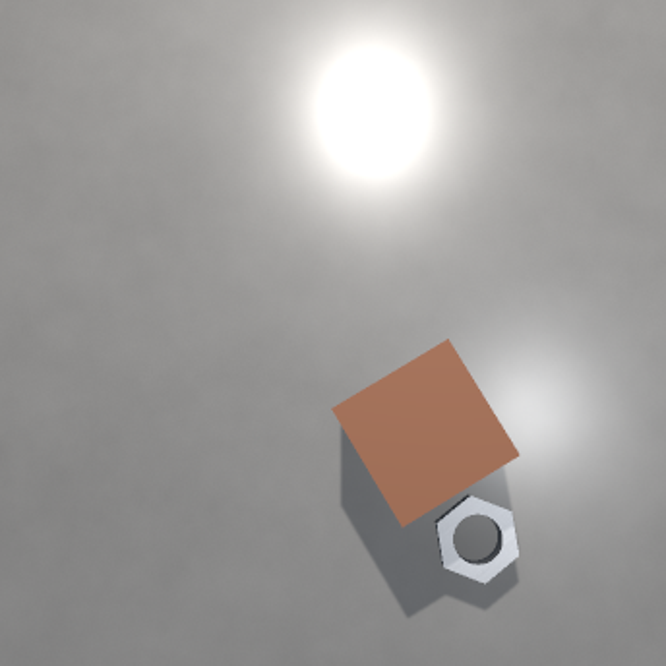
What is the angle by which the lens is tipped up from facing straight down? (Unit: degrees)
10
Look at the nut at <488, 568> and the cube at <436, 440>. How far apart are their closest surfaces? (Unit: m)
0.006
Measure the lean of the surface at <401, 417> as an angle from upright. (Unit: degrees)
90
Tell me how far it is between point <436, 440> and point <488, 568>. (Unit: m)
0.067
